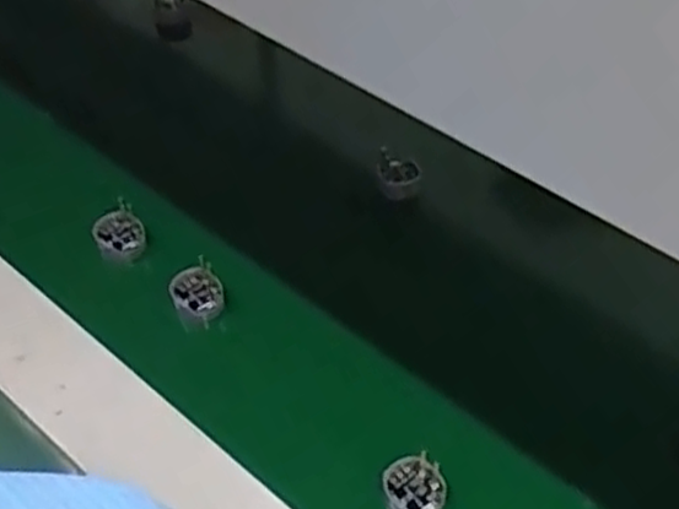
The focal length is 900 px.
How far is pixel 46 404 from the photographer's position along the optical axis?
0.442m

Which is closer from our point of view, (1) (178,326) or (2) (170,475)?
(2) (170,475)

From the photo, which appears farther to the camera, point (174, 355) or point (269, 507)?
point (174, 355)

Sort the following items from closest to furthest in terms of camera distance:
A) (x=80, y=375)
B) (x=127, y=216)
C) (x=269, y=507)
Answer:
(x=269, y=507) → (x=80, y=375) → (x=127, y=216)

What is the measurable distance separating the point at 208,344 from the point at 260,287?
45mm

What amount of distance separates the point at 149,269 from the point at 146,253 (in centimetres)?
1.5

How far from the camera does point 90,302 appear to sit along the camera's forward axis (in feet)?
1.611

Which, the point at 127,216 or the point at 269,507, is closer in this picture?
the point at 269,507

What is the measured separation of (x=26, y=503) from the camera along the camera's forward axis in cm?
35.7

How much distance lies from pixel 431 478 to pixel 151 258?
0.675 feet

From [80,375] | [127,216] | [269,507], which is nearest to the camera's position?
[269,507]

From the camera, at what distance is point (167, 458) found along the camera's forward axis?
429 millimetres

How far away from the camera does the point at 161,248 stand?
0.516m

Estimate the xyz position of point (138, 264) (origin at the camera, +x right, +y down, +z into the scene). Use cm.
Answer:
(-11.2, 0.5, 50.7)

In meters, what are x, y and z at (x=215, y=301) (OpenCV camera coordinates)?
(-0.067, 0.025, 0.487)

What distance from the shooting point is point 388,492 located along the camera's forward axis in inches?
15.85

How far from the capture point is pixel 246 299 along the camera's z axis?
0.493 m

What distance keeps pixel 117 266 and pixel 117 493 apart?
0.522 ft

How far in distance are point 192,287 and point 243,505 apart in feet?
0.423

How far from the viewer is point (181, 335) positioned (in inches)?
18.82

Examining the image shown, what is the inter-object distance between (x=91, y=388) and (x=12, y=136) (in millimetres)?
250

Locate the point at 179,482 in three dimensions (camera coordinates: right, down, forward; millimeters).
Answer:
(-74, 106, 423)

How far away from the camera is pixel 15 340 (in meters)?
0.465
